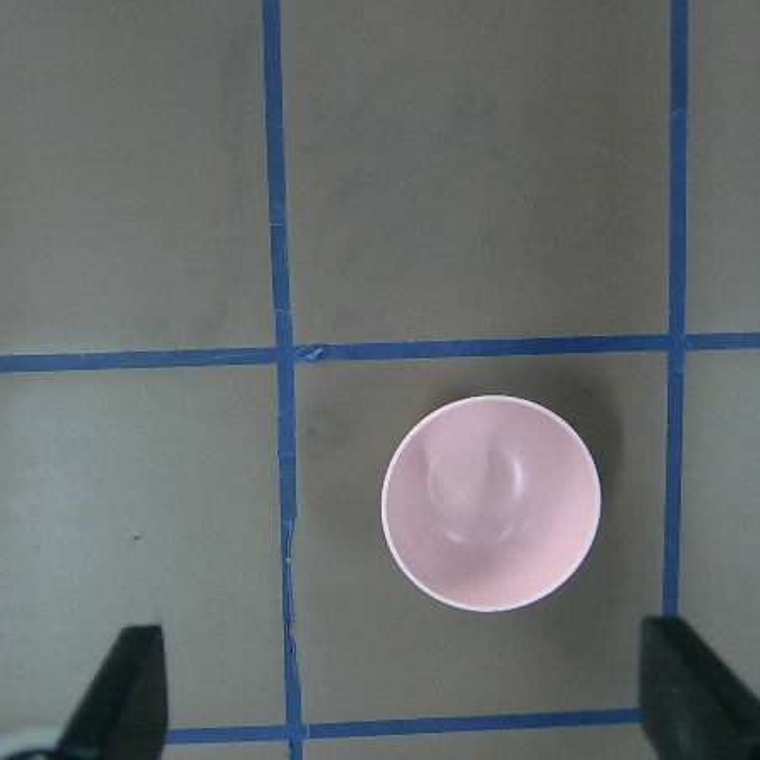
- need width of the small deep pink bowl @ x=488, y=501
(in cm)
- 11.8 centimeters
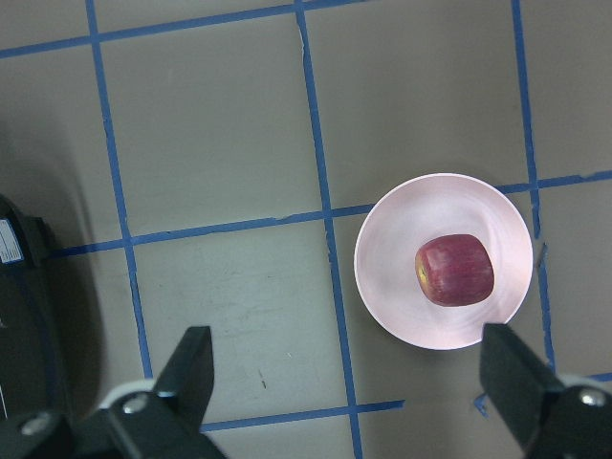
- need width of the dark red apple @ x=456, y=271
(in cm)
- 7.5 centimeters
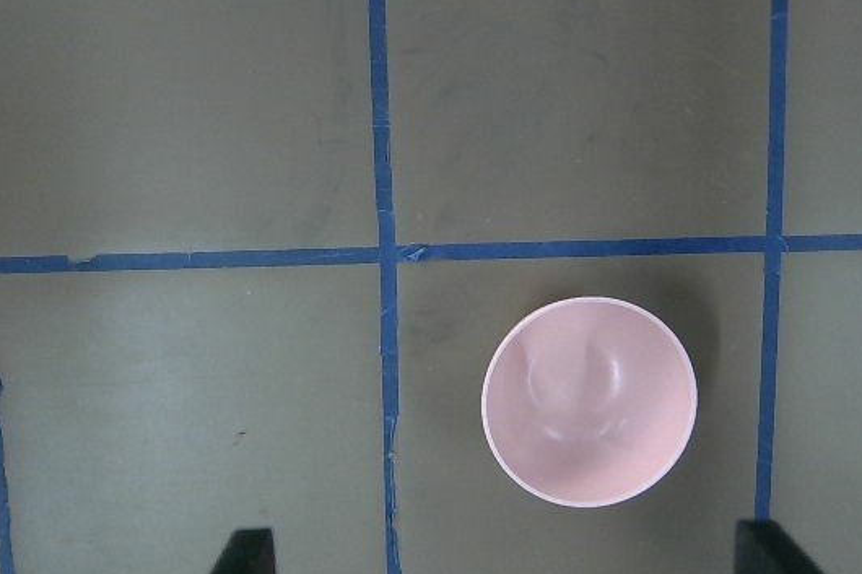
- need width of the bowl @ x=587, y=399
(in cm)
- 11.8 centimeters
